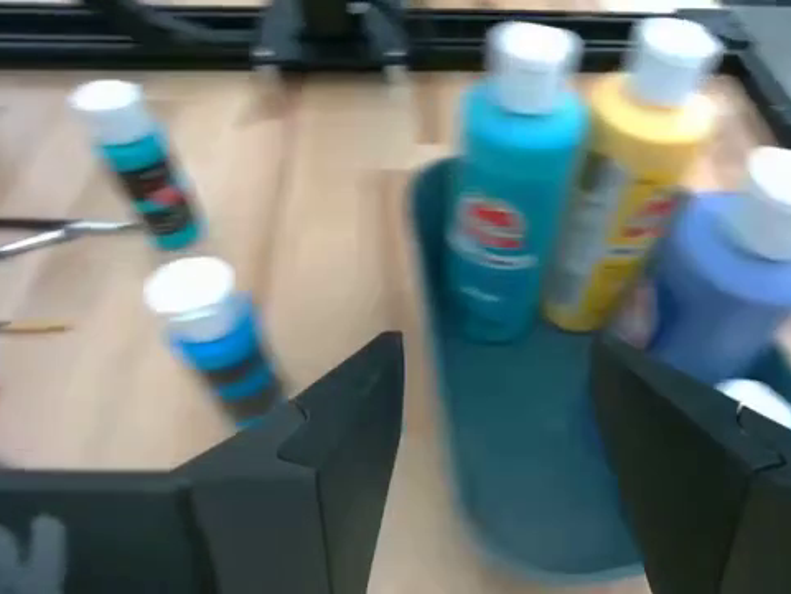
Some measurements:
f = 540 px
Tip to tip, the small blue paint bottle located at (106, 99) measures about 3.9 in.
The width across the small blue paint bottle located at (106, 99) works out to 1.3 in.
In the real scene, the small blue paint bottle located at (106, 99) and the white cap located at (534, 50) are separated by 8.5 in, point to point.
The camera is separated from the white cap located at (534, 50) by 7.2 in.
